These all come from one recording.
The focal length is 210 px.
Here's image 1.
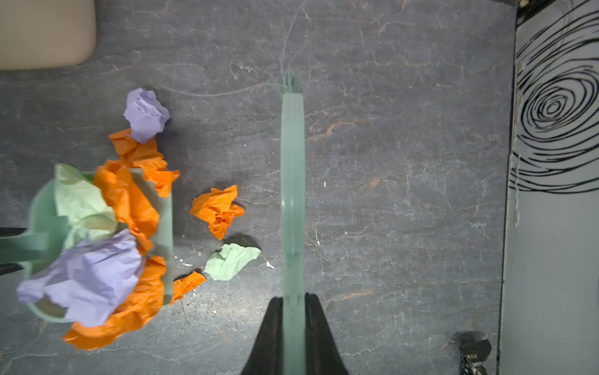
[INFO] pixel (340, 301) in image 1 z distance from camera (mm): 337
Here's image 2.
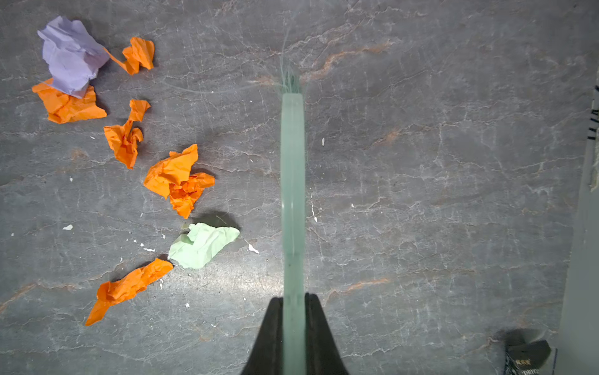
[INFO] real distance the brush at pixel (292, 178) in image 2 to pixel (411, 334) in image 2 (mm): 300
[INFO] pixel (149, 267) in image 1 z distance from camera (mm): 217
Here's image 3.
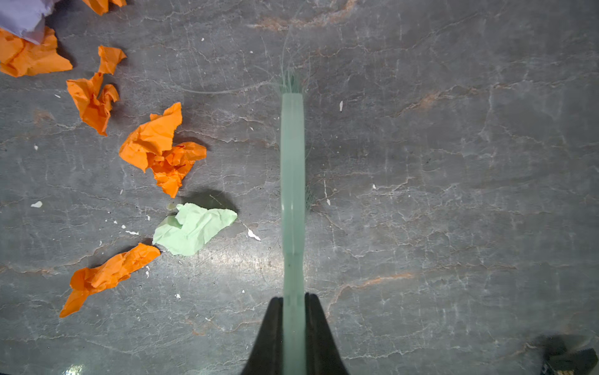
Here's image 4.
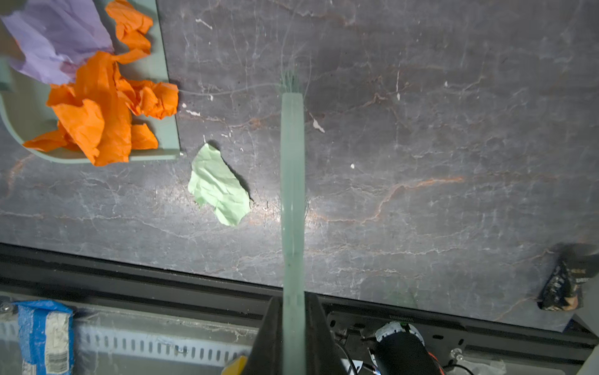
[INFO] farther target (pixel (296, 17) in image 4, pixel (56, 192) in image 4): pixel (56, 192) in image 4
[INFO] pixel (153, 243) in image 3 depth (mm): 206
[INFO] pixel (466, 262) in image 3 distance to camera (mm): 222
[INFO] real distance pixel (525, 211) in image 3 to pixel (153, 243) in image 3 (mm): 378
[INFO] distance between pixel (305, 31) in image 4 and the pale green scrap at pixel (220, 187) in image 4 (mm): 165
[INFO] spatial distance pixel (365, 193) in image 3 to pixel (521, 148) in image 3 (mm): 161
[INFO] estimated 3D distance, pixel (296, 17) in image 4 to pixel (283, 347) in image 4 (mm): 228
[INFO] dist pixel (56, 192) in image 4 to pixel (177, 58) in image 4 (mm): 187
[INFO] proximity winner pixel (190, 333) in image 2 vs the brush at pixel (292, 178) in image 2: brush at pixel (292, 178) in image 2
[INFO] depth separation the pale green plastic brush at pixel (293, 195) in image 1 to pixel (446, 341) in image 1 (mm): 268
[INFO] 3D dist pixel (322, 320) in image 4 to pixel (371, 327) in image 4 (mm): 261
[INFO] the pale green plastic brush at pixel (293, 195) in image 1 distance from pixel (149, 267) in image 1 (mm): 214
